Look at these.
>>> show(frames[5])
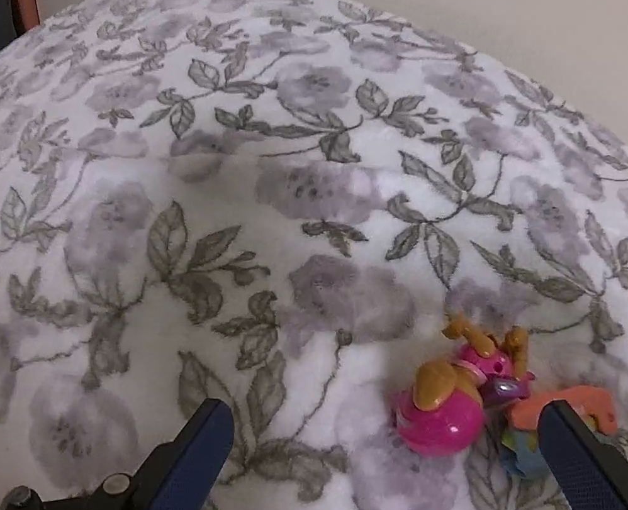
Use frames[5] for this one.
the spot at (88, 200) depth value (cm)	22.0
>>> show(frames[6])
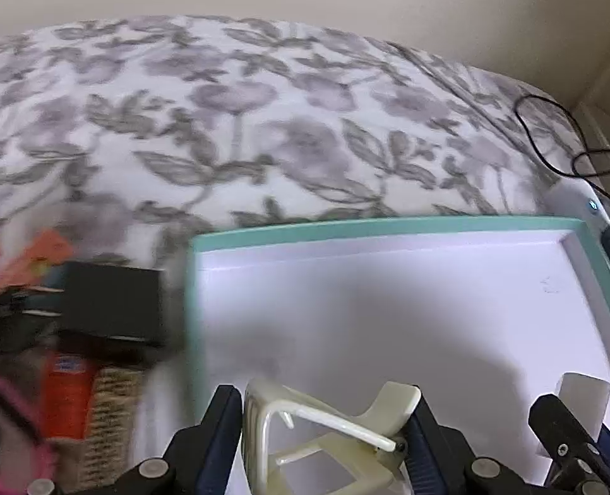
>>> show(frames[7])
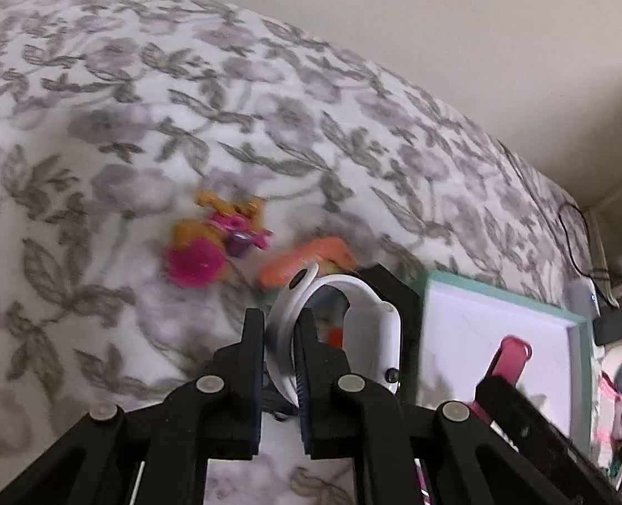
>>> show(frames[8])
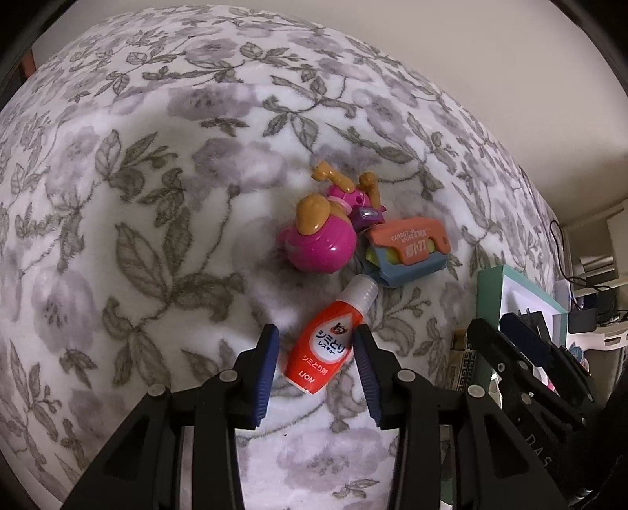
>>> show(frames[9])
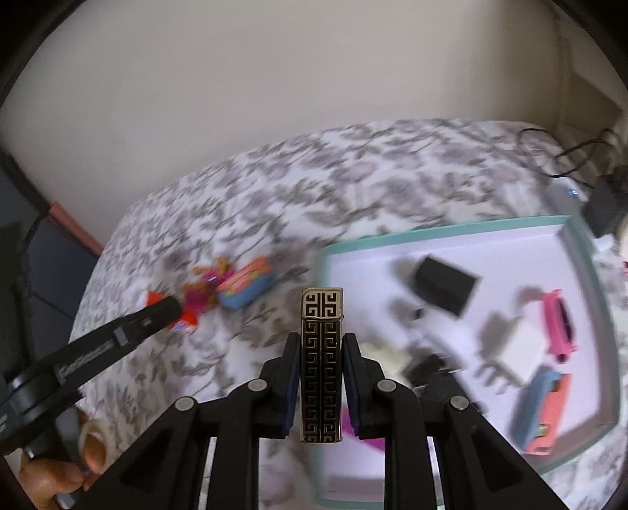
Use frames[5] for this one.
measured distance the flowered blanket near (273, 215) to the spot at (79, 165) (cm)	15.5
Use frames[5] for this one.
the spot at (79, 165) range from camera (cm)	23.6
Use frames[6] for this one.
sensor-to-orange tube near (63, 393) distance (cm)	14.2
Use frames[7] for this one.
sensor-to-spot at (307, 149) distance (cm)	29.2
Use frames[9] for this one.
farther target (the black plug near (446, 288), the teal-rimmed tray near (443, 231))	teal-rimmed tray
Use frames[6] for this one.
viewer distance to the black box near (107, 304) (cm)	15.3
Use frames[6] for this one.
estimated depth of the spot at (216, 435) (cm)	8.3
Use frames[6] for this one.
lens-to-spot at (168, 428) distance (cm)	15.9
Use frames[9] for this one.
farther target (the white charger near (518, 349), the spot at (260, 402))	white charger near (518, 349)
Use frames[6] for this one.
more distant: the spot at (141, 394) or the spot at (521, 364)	spot at (521, 364)
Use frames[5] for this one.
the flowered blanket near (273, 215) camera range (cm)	21.7
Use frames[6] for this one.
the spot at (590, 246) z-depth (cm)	24.6
